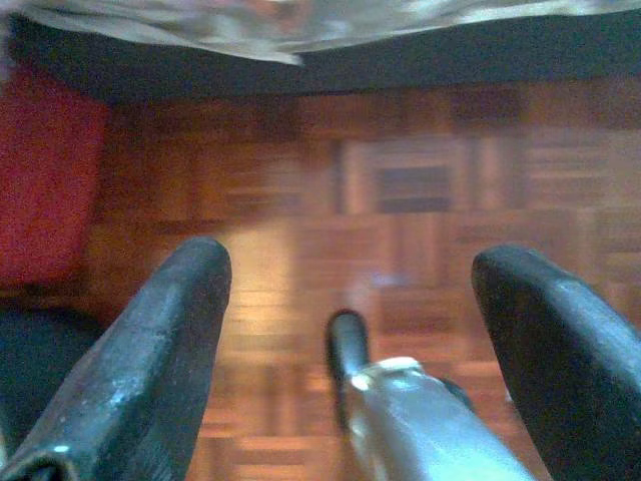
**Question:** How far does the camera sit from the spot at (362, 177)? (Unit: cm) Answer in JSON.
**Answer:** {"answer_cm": 68.8}

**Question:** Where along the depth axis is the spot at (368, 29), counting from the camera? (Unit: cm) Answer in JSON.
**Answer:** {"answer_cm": 43.0}

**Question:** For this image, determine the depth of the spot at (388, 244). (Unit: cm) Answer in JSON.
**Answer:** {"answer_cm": 68.3}

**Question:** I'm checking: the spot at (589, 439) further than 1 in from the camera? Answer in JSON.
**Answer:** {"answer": true}

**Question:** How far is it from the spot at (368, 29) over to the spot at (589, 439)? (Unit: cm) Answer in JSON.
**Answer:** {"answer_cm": 45.1}

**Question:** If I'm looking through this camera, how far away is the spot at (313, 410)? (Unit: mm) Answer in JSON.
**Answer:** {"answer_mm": 688}

